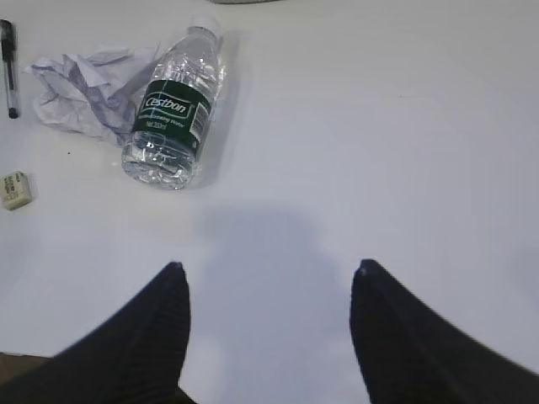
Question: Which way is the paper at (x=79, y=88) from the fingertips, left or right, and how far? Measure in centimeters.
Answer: 14.9 cm left

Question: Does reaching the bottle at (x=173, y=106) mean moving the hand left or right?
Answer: left

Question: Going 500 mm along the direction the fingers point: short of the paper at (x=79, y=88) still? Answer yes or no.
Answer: no

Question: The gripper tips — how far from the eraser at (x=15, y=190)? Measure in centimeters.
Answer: 36.1 cm

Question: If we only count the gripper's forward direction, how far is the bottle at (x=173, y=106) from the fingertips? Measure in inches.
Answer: 9.8 in

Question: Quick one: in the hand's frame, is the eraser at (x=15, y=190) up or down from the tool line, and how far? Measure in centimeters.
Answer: 9.3 cm down

